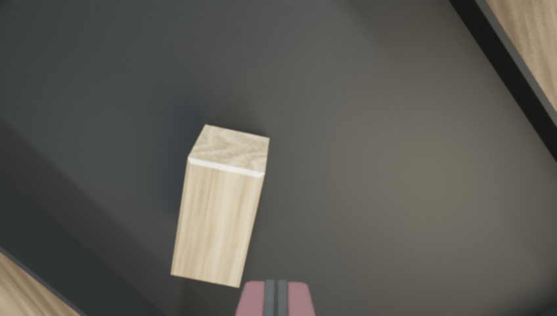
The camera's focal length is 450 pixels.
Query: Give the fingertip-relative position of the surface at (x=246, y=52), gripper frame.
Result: Left 1.3 centimetres, then up 3.6 centimetres, then forward 9.8 centimetres.
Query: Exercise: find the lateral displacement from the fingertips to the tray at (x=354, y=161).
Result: Right 3.3 centimetres.
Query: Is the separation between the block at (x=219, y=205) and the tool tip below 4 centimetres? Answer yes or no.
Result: No.
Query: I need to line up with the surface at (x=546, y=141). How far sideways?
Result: Right 10.9 centimetres.
